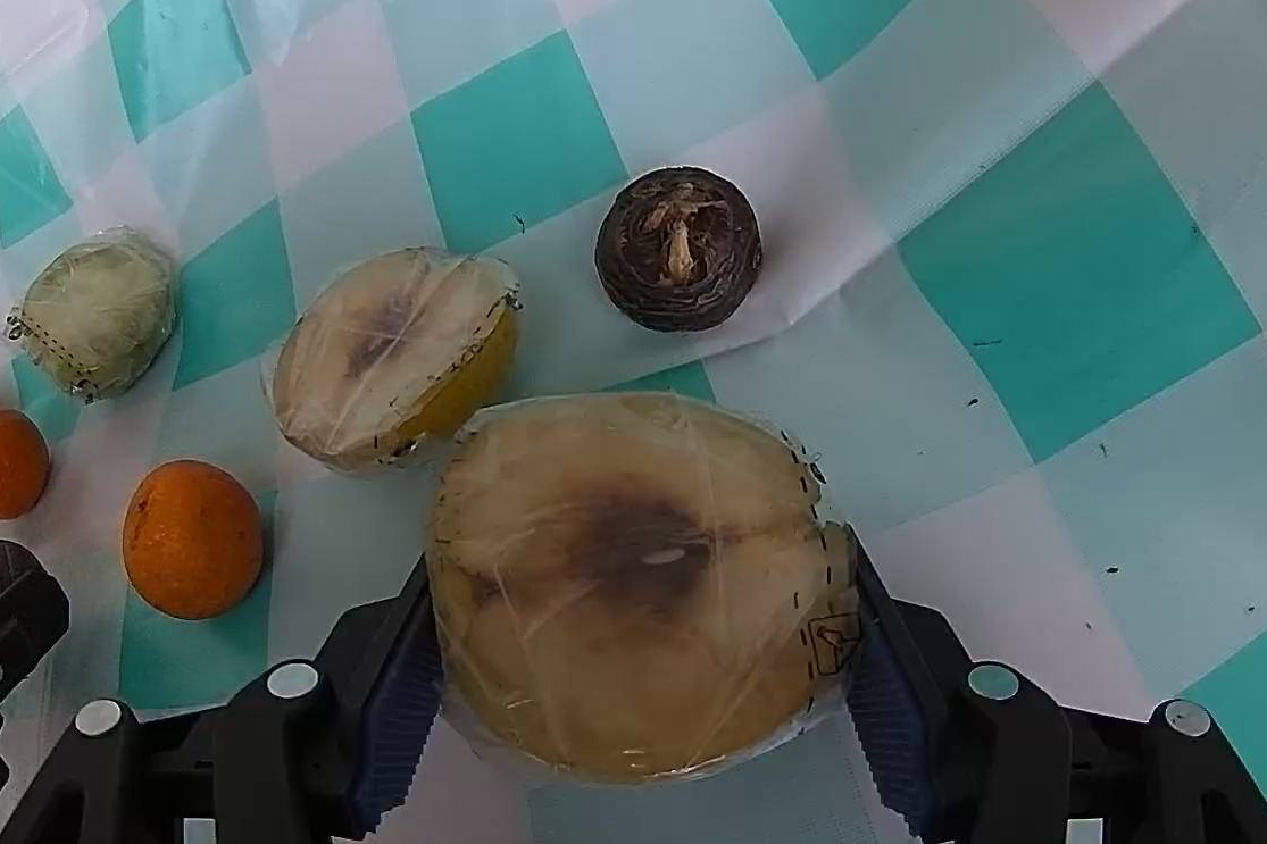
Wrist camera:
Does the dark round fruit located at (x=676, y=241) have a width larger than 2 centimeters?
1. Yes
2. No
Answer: 1.
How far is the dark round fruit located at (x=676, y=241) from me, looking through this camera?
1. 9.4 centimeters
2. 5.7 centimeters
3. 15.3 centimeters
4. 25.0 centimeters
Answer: 3.
